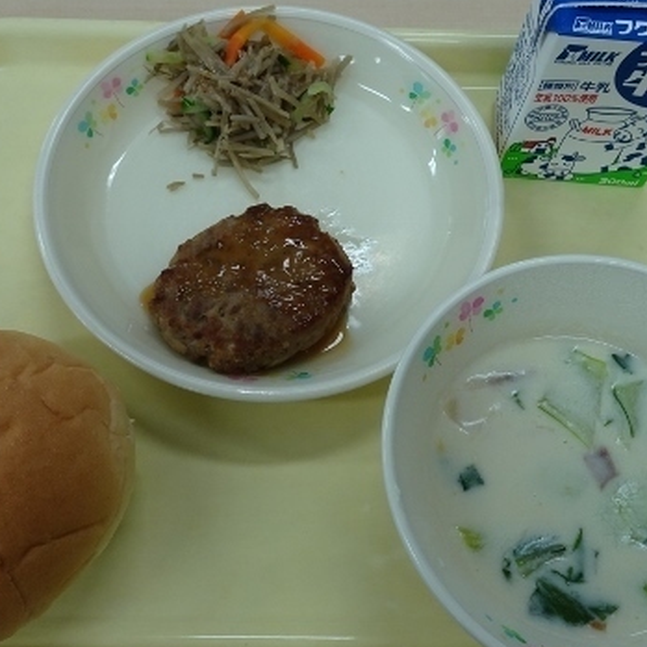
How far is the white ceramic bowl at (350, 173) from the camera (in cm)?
31.6
